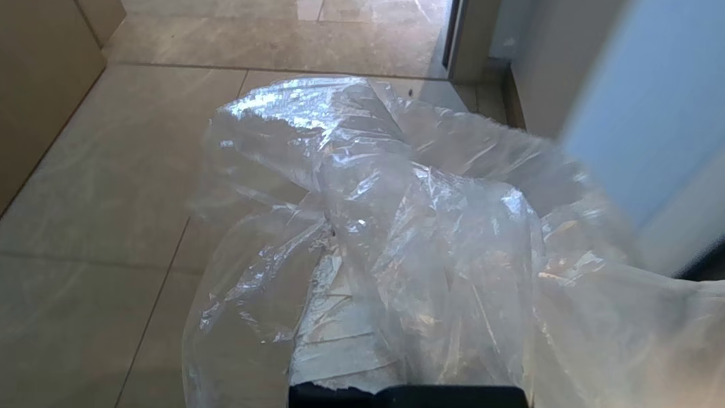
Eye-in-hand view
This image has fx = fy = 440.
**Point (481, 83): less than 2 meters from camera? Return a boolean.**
True

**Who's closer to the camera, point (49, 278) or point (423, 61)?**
point (49, 278)

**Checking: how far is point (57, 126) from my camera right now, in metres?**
1.035

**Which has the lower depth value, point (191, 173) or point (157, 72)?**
point (191, 173)

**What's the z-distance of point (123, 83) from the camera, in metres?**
1.169

